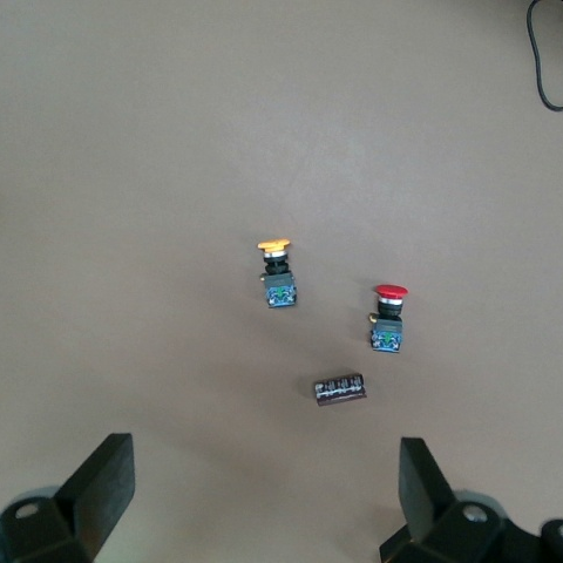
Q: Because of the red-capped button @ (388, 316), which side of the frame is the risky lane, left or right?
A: Right.
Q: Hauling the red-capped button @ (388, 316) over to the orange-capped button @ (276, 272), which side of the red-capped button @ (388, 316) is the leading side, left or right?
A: Left.
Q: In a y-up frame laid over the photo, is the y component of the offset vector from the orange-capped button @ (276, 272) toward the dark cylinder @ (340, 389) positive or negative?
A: Negative.
